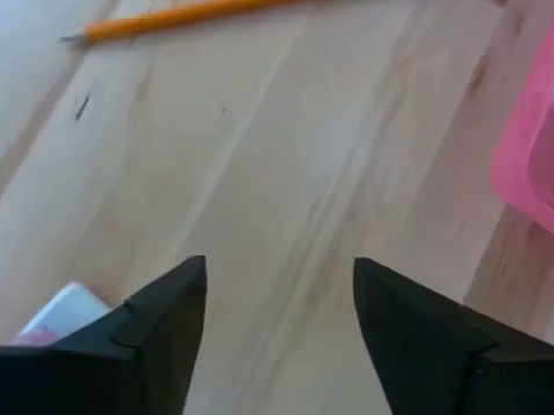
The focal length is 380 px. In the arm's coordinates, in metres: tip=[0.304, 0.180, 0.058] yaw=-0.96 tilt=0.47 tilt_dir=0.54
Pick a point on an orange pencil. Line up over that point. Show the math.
Orange pencil: pixel (100, 28)
Going straight down, the gripper lands at: (270, 269)
Error right in the picture ≈ -0.081 m
Error up in the picture ≈ 0.115 m
Picture right, in the arm's axes = (cos(yaw), sin(yaw)) = (cos(-0.96), sin(-0.96)) = (0.574, -0.819)
Picture up, in the arm's axes = (-sin(yaw), cos(yaw)) = (0.819, 0.574)
Move = error right * picture right + error up * picture up = -0.081 * (0.574, -0.819) + 0.115 * (0.819, 0.574) = (0.048, 0.132) m
Goal = tip + move = (0.304, 0.180) + (0.048, 0.132) = (0.352, 0.312) m
Distance to move = sqrt(0.048^2 + 0.132^2) = 0.140 m
Lined up to begin with (within 0.02 m)? 0.140 >= 0.02, so no
